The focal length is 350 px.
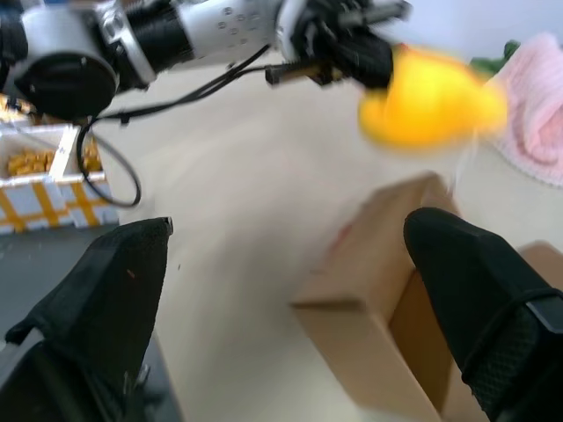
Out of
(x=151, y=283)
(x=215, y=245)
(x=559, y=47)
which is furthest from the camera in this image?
(x=559, y=47)

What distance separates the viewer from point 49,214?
1277mm

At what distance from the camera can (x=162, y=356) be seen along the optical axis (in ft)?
0.860

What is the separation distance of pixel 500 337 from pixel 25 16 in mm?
312

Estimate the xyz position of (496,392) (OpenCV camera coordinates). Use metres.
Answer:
(0.041, 0.034, 0.063)

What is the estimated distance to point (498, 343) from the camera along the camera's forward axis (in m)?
0.063

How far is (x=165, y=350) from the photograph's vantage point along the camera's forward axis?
10.46 inches

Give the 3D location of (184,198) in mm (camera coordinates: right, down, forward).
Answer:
(-104, -12, 402)

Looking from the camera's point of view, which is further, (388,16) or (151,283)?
(388,16)

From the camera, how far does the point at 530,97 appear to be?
1.648ft

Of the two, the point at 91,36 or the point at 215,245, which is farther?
the point at 215,245

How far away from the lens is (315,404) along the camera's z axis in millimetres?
237

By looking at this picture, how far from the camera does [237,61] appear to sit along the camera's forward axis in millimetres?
302

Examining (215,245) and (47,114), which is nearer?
(47,114)

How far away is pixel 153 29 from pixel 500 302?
10.93 inches

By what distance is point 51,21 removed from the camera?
23.7 cm

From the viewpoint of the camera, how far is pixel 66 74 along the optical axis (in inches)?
9.61

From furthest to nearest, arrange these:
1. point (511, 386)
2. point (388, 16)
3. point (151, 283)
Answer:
point (388, 16) → point (151, 283) → point (511, 386)

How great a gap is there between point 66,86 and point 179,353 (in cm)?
21.5

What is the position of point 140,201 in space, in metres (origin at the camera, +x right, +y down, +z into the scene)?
(-0.152, -0.008, 0.393)

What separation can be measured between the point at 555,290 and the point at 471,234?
0.061 feet

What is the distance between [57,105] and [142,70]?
6.8 centimetres

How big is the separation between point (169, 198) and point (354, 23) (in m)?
0.270
